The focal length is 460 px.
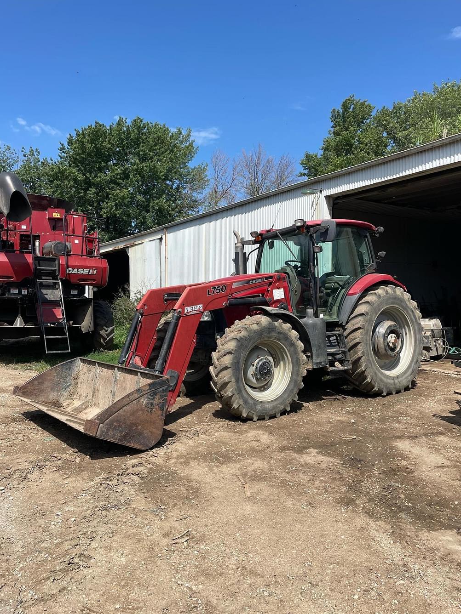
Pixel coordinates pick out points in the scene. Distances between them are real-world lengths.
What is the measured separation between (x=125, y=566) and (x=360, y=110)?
30.4 m

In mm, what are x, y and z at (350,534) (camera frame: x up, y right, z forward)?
(-1472, 779, 3031)

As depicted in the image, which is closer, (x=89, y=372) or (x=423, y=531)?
(x=423, y=531)

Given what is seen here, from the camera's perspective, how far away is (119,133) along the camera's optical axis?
88.0 ft

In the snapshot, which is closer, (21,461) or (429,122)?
(21,461)

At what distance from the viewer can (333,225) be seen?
231 inches

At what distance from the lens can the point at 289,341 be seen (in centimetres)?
551

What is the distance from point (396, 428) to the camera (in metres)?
5.23

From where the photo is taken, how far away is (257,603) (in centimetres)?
241

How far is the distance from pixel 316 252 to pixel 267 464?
301 centimetres

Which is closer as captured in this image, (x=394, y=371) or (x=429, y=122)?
(x=394, y=371)

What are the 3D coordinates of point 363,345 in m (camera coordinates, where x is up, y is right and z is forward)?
(-0.51, 1.76, 6.17)

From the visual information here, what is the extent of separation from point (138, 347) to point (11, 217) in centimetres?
321

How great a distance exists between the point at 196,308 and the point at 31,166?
33414 mm

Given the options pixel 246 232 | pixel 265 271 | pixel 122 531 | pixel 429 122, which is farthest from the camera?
pixel 429 122

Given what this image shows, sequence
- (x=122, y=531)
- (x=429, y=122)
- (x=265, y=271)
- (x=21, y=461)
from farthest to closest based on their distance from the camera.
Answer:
(x=429, y=122), (x=265, y=271), (x=21, y=461), (x=122, y=531)

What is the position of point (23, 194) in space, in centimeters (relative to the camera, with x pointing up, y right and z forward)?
(168, -310, 694)

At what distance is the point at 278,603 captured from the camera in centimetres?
241

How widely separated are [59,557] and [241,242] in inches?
192

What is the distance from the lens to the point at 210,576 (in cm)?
262

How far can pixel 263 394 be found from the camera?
18.0ft

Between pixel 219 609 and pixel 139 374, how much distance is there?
105 inches

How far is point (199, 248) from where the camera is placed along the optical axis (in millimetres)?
14137
